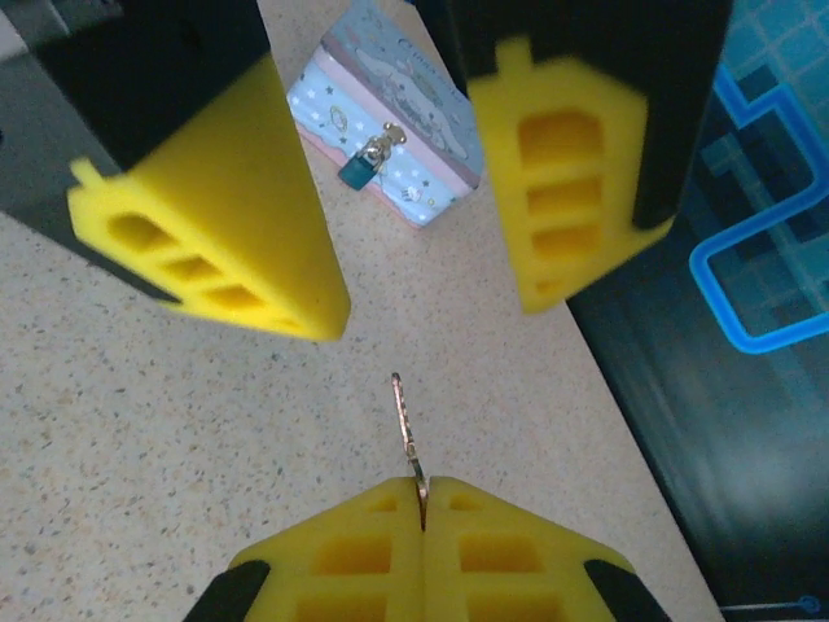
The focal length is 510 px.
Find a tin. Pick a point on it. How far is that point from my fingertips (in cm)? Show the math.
Where the fingertips would meet: at (423, 504), depth ≈ 9.3 cm
Tin: at (415, 117), depth ≈ 42.9 cm
Ahead = object depth - fingertip depth = 42.9 - 9.3 = 33.6 cm
Right of the fingertips ≈ -0.2 cm
Down from the fingertips ≈ -20.3 cm
Total distance = sqrt(ahead^2 + right^2 + down^2) = sqrt(33.6^2 + (-0.2)^2 + (-20.3)^2) = 39.3 cm
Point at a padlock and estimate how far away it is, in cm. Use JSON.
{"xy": [364, 161], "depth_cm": 43.8}
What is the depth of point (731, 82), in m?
0.519
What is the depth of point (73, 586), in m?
0.214
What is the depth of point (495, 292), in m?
0.540
